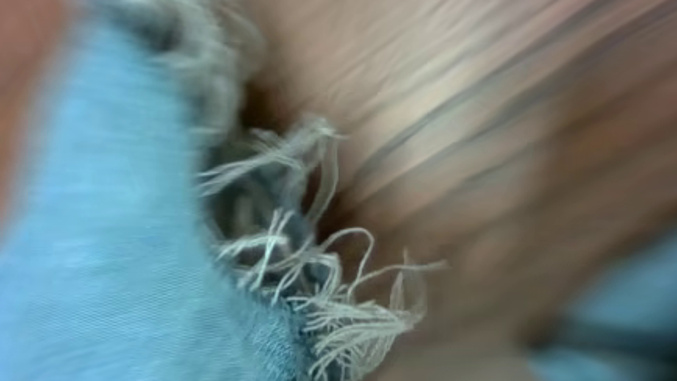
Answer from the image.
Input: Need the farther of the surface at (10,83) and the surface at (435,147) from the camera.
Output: The surface at (10,83)
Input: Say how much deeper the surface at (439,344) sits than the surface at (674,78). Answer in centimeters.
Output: Roughly 2.8 centimetres
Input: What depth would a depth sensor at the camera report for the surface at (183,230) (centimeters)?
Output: Roughly 15.7 centimetres
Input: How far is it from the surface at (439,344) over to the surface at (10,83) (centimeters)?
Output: Roughly 16.6 centimetres
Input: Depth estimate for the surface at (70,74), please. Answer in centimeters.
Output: Roughly 16.0 centimetres
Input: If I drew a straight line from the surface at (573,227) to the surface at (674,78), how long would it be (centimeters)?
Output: Roughly 3.8 centimetres
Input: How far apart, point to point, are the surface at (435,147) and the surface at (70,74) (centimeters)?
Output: Roughly 11.6 centimetres
